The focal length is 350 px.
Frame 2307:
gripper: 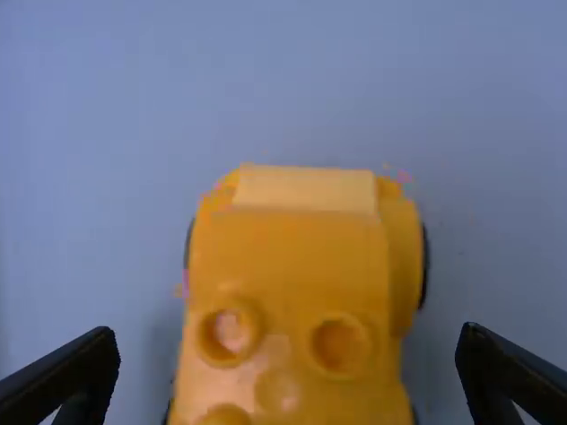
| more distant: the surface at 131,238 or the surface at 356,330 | surface at 131,238 |
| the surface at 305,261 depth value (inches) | 3 |
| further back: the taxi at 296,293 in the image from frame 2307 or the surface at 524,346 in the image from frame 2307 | surface at 524,346 in the image from frame 2307 |
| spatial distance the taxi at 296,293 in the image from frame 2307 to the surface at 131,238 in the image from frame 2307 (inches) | 3 |
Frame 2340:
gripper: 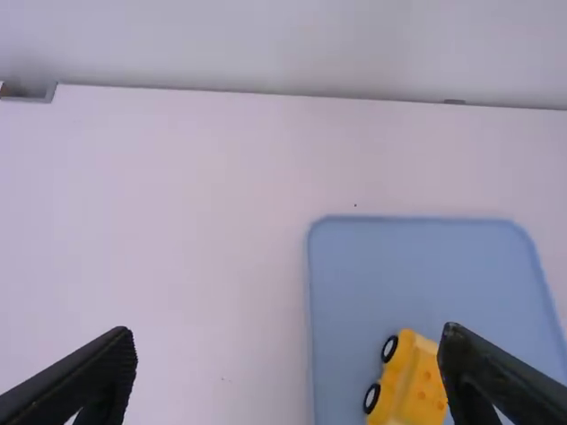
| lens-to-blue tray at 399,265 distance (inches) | 15 |
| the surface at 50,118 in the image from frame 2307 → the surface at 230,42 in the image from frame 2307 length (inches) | 3 |
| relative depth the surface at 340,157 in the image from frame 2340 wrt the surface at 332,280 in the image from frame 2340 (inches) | 3 |
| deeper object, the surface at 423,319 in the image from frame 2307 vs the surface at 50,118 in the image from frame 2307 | surface at 50,118 in the image from frame 2307 |
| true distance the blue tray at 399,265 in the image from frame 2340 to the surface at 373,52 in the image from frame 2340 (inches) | 10 |
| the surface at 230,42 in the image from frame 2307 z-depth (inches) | 5 |
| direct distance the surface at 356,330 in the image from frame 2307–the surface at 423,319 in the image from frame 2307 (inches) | 2 |
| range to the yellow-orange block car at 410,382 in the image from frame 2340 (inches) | 12 |
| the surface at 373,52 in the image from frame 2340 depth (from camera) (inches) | 17 |
